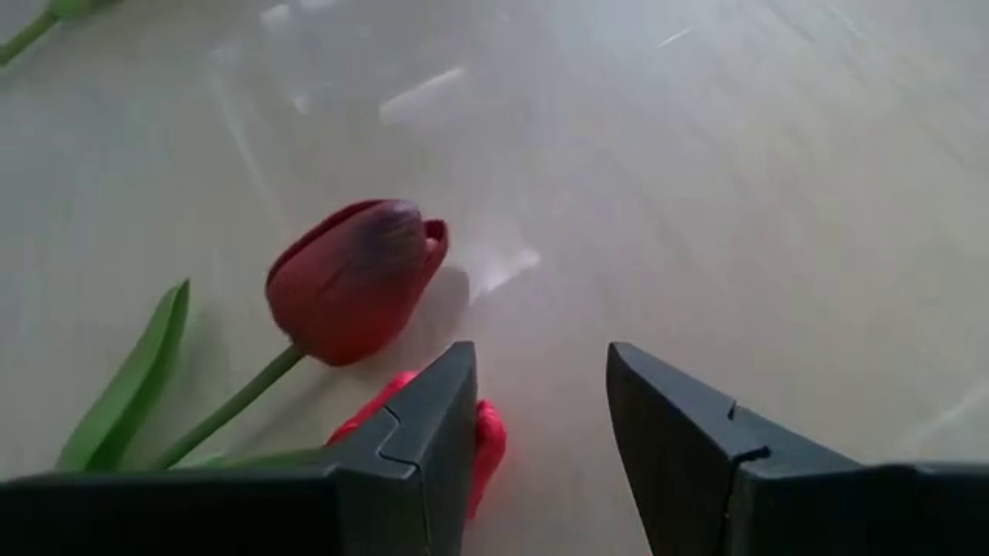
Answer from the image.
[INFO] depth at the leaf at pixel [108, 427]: 4.8 inches.
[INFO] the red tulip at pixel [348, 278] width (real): 1.6 inches.
